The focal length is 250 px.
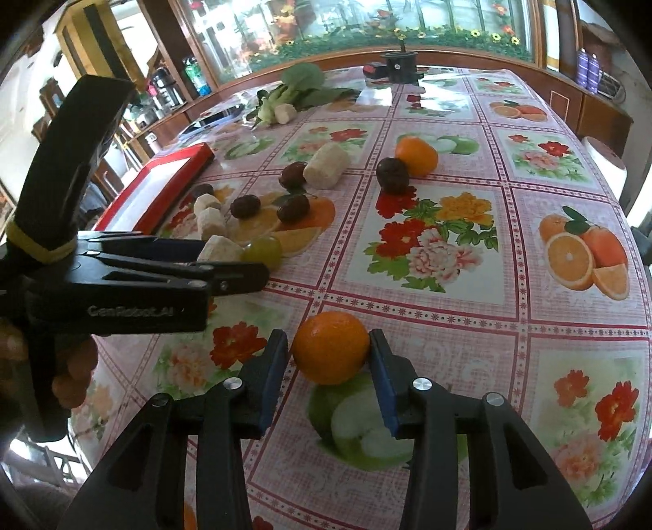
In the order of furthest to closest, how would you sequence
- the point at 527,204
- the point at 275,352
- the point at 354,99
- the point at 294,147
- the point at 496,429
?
the point at 354,99 > the point at 294,147 > the point at 527,204 > the point at 275,352 > the point at 496,429

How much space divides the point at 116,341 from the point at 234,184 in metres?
0.209

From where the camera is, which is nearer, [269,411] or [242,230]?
[269,411]

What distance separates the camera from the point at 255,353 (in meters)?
0.139

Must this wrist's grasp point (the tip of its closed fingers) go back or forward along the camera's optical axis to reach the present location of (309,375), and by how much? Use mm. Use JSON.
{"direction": "back", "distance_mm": 26}

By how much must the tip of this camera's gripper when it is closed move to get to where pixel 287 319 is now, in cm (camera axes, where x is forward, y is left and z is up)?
(1.7, 2.3, 0.8)

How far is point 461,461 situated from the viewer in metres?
0.078

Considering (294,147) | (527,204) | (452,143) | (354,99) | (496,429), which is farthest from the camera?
(354,99)

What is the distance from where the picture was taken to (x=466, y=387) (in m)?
0.097

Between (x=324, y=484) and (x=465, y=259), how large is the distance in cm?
14.5

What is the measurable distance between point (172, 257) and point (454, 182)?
8.85 inches

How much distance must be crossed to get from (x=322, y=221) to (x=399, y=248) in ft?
0.206

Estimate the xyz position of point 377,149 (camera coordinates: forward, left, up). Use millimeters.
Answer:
(223, -53, 121)

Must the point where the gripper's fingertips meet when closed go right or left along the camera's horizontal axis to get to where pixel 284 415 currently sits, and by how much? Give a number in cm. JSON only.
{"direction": "left", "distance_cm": 2.1}

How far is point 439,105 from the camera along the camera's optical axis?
25.7 centimetres

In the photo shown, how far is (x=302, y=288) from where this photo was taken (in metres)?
0.156

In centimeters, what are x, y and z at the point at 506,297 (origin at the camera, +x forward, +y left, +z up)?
(11.2, -10.1, -1.4)

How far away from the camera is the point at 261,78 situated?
101.2 cm

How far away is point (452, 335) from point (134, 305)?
141 millimetres

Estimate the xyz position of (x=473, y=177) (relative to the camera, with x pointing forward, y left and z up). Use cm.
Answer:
(16.9, -12.3, 7.7)

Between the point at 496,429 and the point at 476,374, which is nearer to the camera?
the point at 496,429

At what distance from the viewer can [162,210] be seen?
0.823ft

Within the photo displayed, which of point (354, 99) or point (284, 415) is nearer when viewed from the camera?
point (284, 415)

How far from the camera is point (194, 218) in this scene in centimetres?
23.9

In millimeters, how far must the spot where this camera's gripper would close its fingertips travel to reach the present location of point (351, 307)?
25

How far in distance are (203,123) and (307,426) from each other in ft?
2.035

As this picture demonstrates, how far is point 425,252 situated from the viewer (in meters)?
0.146
